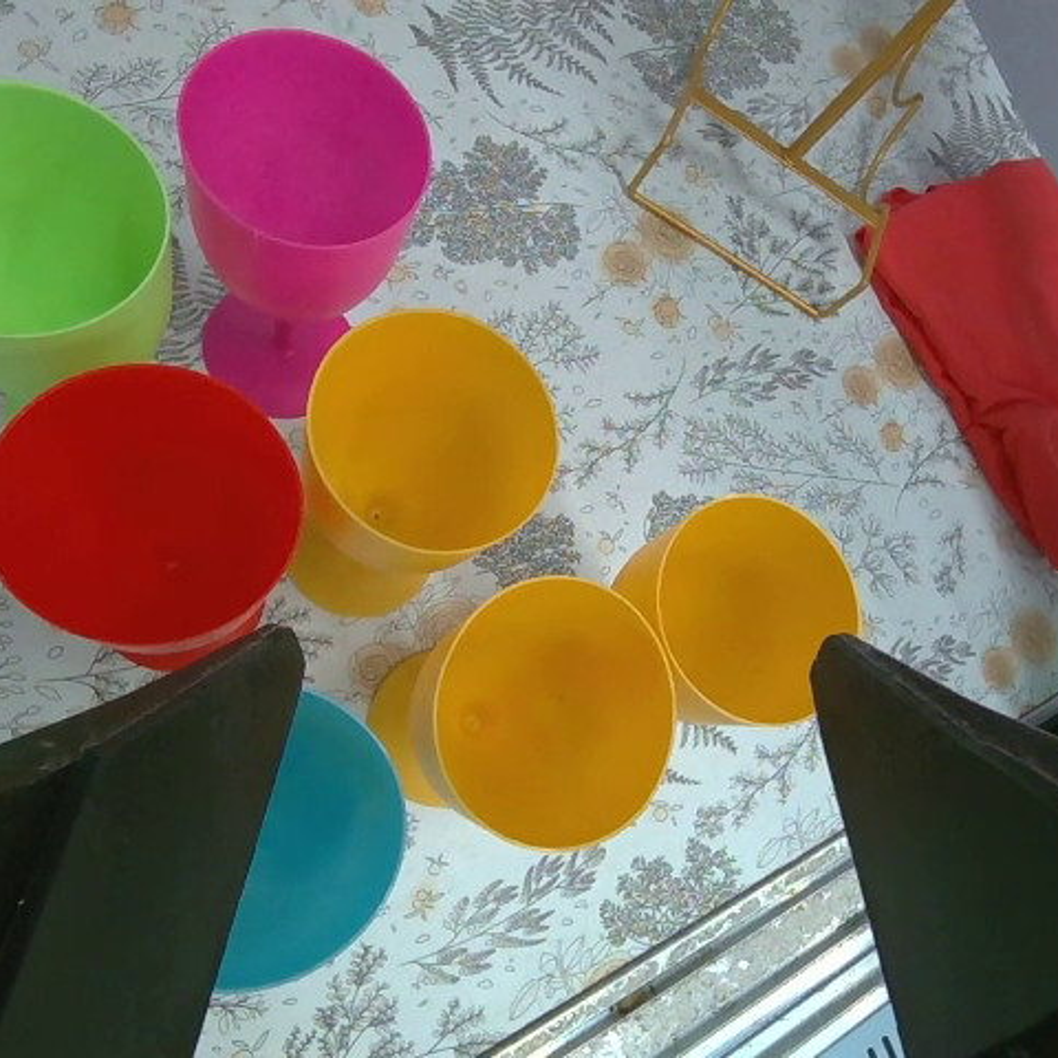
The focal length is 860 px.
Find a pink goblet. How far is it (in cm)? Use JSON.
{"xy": [305, 142], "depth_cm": 33.1}
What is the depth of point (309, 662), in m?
0.402
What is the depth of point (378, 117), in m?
0.311
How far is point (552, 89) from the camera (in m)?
0.532
